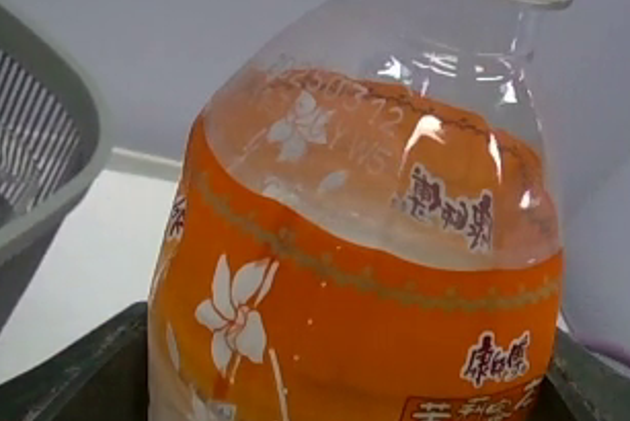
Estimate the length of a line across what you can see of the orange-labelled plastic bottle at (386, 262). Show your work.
Real size ≈ 5.3 cm
Endpoints: (167, 232), (561, 287)
Apparent size = sqrt((561 - 167)^2 + (287 - 232)^2) = 398 px
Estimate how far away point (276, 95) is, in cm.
10.3
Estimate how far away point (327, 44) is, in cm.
10.7
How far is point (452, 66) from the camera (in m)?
0.103
